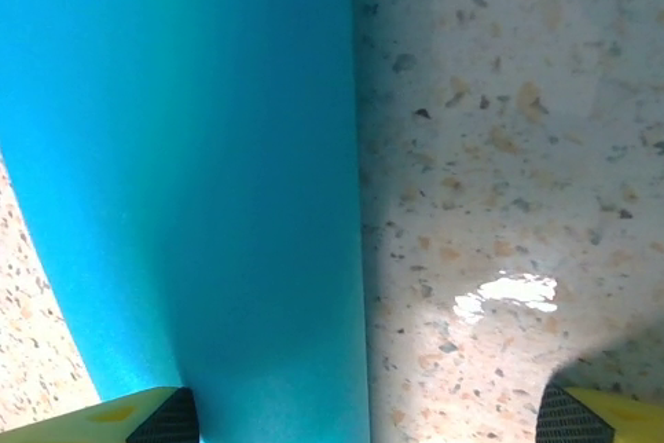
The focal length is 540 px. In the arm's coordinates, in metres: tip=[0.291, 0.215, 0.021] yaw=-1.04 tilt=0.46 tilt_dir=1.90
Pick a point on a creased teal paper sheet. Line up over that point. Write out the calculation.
Creased teal paper sheet: pixel (154, 25)
Where the gripper would land: (401, 368)
Error right in the picture ≈ -0.023 m
Error up in the picture ≈ 0.063 m
Picture right, in the arm's axes = (cos(yaw), sin(yaw)) = (cos(-1.04), sin(-1.04)) = (0.506, -0.862)
Picture up, in the arm's axes = (-sin(yaw), cos(yaw)) = (0.862, 0.506)
Move = error right × picture right + error up × picture up = -0.023 × (0.506, -0.862) + 0.063 × (0.862, 0.506) = (0.043, 0.052) m
New position = tip + move = (0.291, 0.215) + (0.043, 0.052) = (0.334, 0.267) m
Distance to move = √(0.043² + 0.052²) = 0.067 m
Lined up to begin with (within 0.02 m)? 0.067 ≥ 0.02, so no
